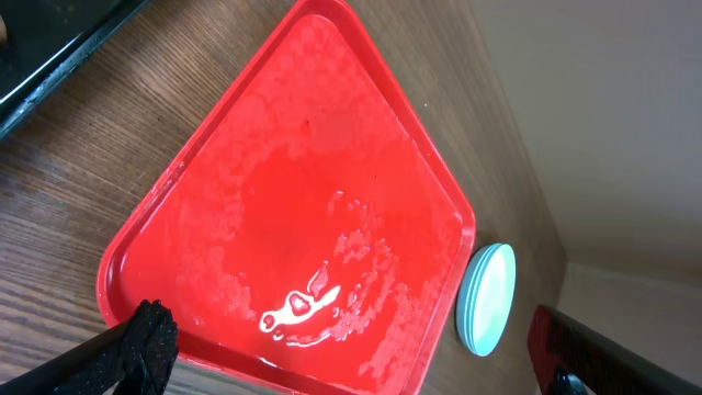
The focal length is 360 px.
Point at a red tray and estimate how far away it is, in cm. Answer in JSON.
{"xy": [296, 236], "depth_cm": 30.4}
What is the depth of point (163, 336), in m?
0.090
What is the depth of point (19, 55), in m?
0.161
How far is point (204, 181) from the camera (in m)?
0.243
